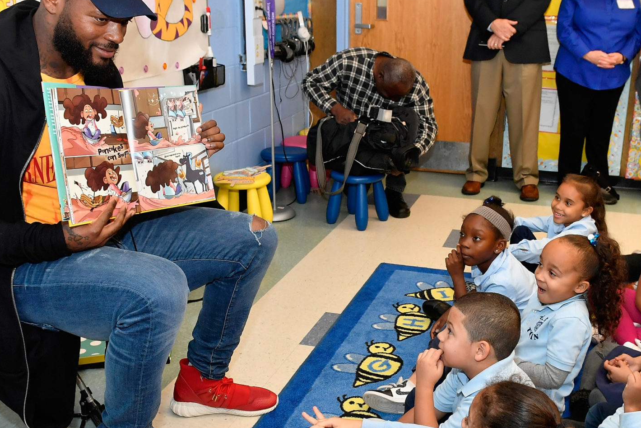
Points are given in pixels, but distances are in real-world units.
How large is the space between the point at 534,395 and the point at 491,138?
409 centimetres

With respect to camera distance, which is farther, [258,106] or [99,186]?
[258,106]

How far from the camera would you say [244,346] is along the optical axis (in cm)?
291

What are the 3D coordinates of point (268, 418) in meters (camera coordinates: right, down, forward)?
(-0.16, 0.65, 2.43)

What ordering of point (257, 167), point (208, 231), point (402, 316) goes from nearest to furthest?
point (208, 231) → point (402, 316) → point (257, 167)

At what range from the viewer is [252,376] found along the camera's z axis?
8.81 feet

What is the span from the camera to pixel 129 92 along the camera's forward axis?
200cm

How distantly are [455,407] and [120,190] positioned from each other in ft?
3.41

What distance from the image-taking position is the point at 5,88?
6.14 feet

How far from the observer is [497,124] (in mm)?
5282

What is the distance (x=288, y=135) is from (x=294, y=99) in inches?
10.0

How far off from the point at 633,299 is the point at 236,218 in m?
1.68

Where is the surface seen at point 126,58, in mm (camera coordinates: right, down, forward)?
(-833, -669, 3380)

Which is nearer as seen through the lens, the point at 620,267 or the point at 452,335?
the point at 452,335

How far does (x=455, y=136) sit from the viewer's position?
5522 millimetres

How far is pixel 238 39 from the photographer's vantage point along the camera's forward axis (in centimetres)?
439

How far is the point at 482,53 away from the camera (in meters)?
4.88

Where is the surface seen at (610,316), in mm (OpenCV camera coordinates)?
(947, 333, 2398)

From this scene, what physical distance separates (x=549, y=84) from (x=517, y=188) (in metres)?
0.75

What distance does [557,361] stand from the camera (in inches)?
84.7

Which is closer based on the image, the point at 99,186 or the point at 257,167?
the point at 99,186

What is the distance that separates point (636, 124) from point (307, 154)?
227cm

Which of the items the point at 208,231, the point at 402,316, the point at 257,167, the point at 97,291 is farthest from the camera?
the point at 257,167
